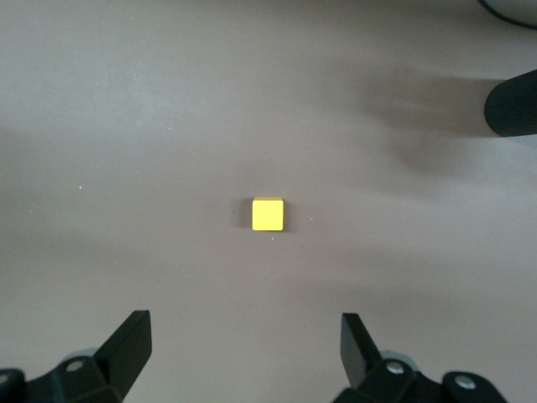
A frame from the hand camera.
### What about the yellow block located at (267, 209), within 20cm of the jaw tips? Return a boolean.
False

